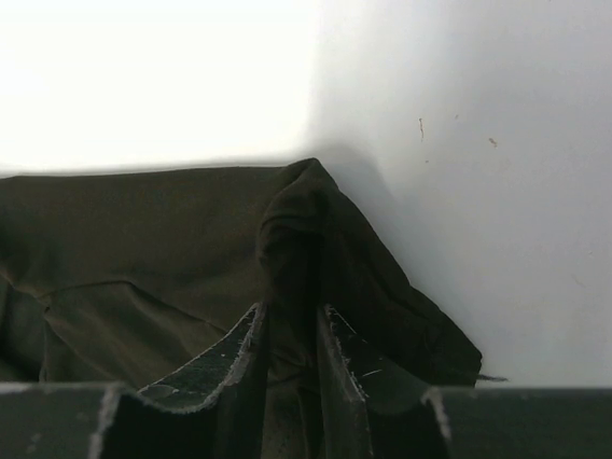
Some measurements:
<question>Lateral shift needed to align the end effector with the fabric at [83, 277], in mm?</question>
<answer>115mm left.</answer>
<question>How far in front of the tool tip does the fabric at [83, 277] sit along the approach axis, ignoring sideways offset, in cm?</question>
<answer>About 5.7cm.</answer>
